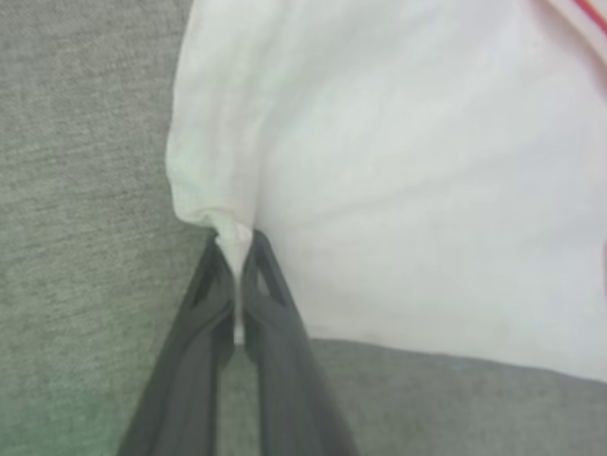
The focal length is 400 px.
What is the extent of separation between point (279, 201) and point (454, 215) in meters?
0.044

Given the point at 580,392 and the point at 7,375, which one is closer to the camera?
the point at 7,375

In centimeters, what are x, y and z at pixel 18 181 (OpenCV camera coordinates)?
(-6.6, -1.1, 8.6)

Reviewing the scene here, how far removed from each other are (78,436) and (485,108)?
126mm

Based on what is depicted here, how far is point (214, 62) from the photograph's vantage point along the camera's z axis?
0.094 metres

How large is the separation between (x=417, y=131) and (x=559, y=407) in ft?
0.264

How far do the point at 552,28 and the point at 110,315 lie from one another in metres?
0.135

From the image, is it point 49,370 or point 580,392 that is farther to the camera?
point 580,392

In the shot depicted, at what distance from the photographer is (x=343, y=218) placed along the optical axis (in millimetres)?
98

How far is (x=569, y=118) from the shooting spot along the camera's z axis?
0.110 meters

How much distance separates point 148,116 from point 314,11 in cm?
4.7

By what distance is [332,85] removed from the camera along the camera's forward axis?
9.8 centimetres

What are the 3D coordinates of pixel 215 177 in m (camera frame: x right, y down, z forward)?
(-0.020, -0.012, 0.092)

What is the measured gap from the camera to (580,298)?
11.1cm

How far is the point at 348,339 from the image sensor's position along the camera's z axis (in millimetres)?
101

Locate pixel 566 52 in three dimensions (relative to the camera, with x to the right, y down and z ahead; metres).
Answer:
(0.070, -0.047, 0.111)

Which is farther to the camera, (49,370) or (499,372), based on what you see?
(499,372)

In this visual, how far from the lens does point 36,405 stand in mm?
86

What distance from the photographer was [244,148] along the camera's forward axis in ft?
0.307

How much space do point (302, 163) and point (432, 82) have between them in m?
0.039

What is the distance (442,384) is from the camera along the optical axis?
0.343ft
